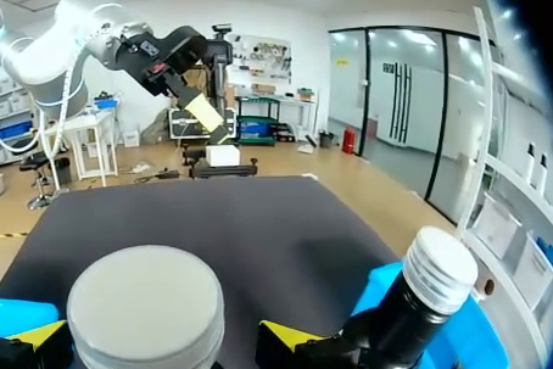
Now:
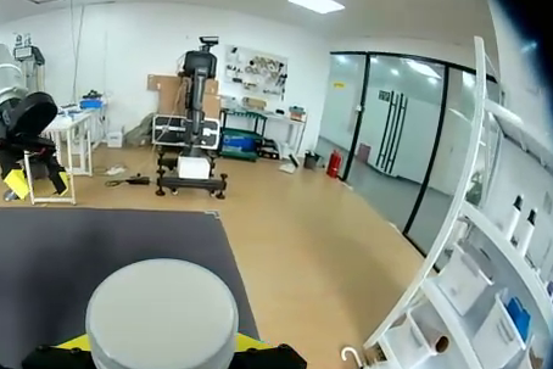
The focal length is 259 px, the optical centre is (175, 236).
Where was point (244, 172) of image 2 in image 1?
[265, 157]
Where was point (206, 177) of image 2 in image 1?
[237, 163]
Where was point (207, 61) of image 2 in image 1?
[223, 48]
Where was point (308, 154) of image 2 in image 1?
[323, 133]
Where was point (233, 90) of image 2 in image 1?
[241, 78]
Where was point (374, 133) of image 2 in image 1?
[383, 105]
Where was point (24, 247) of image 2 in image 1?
[140, 222]
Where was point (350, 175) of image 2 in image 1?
[365, 150]
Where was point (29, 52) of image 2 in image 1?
hidden
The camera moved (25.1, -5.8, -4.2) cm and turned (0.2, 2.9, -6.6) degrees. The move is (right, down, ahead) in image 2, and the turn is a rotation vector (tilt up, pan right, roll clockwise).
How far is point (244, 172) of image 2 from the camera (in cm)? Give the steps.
Same point in image 1: (265, 157)
Lens distortion: too large to triangulate
Estimated depth: about 323.9 cm
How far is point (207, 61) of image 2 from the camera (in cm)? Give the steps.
Same point in image 1: (223, 48)
Lens distortion: too large to triangulate
Estimated depth: about 194.9 cm
